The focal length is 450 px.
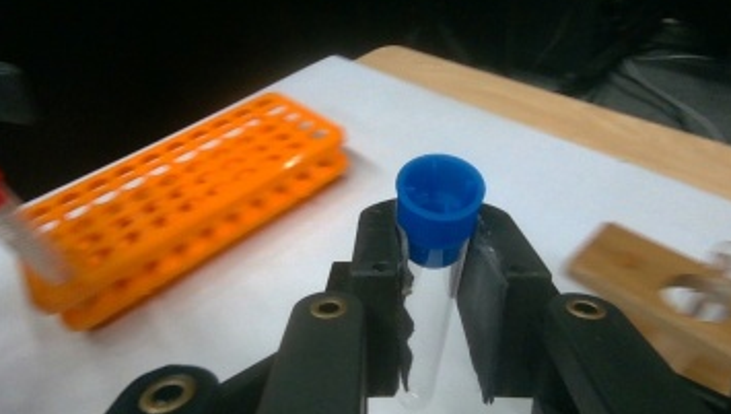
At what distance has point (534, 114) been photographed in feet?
1.505

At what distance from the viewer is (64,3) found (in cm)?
73.6

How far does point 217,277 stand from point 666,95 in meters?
1.682

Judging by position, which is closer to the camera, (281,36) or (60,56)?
(60,56)

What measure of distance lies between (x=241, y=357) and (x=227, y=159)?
6.30 inches

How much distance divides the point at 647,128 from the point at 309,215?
0.324m

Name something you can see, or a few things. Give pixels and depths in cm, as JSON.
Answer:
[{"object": "blue-capped tube", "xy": [435, 268], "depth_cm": 7.7}]

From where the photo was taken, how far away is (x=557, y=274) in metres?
0.282

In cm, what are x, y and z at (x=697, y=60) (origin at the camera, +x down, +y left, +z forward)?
(-54.5, -123.6, 160.9)

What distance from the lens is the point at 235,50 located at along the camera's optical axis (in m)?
1.043

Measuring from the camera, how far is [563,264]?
11.33 inches

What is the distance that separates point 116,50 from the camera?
81.9 cm

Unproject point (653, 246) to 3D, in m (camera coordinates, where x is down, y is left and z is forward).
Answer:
(0.017, -0.122, 0.183)

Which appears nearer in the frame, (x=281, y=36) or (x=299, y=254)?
(x=299, y=254)

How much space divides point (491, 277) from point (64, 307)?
304 mm

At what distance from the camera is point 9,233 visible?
26.3cm

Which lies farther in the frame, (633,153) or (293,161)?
(633,153)

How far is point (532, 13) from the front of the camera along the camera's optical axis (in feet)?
4.578
